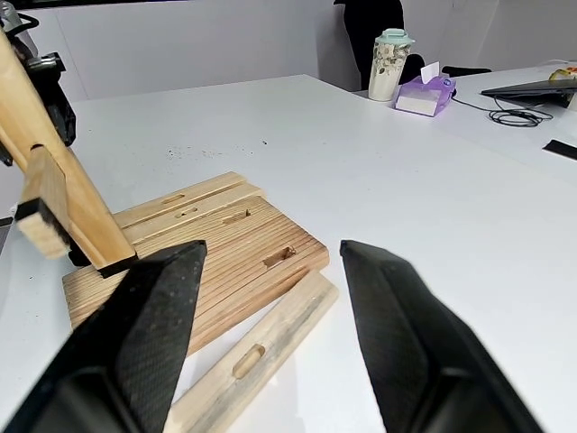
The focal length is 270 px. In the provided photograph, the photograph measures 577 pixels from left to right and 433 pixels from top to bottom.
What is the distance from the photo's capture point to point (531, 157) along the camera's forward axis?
1.502 feet

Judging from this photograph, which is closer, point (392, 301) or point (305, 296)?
point (392, 301)

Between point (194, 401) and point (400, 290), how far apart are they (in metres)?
0.17

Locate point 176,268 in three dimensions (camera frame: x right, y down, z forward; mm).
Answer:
(-31, 10, 78)

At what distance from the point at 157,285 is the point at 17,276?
32.9 centimetres

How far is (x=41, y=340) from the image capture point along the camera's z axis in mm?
228

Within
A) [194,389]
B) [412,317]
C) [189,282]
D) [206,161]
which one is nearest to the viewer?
[412,317]

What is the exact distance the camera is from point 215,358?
0.697 ft

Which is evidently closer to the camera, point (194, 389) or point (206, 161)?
point (194, 389)

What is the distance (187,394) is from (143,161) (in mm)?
408

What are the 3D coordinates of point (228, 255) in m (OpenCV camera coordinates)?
(-0.054, 0.023, 0.264)

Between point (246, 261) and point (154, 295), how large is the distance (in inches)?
7.60

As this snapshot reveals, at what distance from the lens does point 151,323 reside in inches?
2.47

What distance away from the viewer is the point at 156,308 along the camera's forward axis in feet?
0.21

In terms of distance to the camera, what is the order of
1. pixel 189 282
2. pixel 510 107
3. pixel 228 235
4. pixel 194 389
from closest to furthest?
pixel 189 282, pixel 194 389, pixel 228 235, pixel 510 107

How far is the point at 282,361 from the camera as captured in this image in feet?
0.67

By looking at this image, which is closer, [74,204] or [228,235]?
[74,204]

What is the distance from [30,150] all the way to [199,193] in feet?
0.63

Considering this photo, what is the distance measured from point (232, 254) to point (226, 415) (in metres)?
0.13

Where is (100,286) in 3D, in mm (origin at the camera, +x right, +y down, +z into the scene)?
(-163, 49, 244)

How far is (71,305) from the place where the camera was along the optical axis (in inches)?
9.09

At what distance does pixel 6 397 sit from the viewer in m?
0.19

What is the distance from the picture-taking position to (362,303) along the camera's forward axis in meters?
0.08
